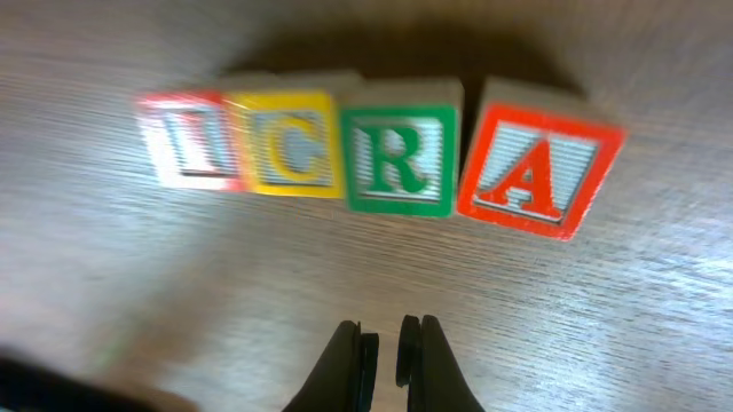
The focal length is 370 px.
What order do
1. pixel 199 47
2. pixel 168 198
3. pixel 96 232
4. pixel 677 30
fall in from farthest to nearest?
pixel 96 232, pixel 168 198, pixel 199 47, pixel 677 30

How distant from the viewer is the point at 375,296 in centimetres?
16.4

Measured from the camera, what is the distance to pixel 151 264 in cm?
19.6

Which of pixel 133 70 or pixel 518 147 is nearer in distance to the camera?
pixel 518 147

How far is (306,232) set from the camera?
157 mm

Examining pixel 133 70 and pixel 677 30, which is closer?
pixel 677 30

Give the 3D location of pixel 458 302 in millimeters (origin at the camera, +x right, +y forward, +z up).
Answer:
(39, 152, -40)

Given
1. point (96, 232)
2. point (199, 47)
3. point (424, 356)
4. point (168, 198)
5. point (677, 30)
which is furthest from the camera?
point (96, 232)

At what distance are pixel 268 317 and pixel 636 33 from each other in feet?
0.603

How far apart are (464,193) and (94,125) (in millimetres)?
161

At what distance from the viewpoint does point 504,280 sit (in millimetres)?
142

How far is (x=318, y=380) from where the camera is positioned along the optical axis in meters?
0.062

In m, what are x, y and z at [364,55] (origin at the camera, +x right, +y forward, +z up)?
(0.000, 0.116, 0.047)

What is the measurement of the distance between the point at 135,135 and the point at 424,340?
0.148 metres

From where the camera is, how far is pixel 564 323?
143 mm

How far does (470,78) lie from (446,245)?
0.201 feet

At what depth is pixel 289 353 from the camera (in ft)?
0.656

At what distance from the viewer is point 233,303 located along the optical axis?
19.3cm

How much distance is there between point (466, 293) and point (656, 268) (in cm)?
6.4

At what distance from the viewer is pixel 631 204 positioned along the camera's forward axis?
0.379 feet

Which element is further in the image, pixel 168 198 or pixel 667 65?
pixel 168 198

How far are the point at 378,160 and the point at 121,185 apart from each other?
0.458ft

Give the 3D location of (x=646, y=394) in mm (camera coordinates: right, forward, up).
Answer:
(114, 149, -77)
